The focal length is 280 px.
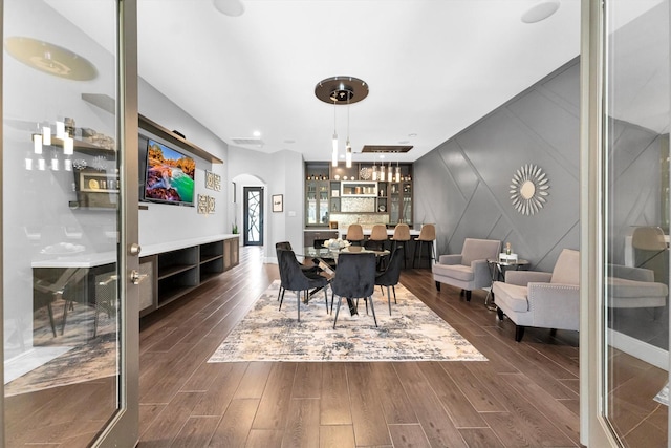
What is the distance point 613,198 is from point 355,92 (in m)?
3.08

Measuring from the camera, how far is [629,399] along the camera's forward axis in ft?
4.11

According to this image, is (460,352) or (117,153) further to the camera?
(460,352)

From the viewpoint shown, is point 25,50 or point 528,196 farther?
point 528,196

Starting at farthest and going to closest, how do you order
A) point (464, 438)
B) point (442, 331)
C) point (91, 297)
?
point (442, 331)
point (464, 438)
point (91, 297)

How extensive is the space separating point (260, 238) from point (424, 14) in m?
10.5

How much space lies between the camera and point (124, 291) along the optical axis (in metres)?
1.32

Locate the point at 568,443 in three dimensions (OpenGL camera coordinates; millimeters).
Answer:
(1271, -1194, -1516)

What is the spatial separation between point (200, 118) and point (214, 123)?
0.29 metres

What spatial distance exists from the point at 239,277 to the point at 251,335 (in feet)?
9.65

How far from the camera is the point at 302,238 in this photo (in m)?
7.45

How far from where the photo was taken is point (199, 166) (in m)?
5.36

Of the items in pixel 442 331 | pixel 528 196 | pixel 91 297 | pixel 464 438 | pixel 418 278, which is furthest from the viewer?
pixel 418 278

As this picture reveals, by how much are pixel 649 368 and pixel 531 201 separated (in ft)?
9.94

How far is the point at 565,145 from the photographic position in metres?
3.21

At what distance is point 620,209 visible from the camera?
1298mm

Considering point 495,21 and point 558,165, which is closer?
point 495,21

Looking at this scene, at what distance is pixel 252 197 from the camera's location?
11.7 meters

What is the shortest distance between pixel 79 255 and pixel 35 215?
9.1 inches

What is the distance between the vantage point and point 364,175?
819 centimetres

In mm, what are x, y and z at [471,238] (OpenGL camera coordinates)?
(2437, -263, -4992)

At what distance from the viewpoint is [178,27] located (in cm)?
252

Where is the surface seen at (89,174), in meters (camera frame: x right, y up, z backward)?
(-1.18, 0.24, -1.33)
